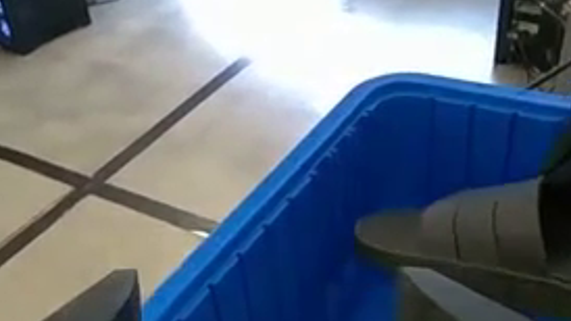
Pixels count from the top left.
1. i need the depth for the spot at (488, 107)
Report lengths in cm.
About 55.2 cm from the camera.
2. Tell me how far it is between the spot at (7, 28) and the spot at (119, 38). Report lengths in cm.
That's roughly 55.4 cm.
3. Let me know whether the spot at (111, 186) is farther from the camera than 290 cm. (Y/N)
N
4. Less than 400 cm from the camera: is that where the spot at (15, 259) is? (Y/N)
Y
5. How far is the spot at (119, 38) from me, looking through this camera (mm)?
3339 mm from the camera.
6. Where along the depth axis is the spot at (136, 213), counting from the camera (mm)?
2146 mm.
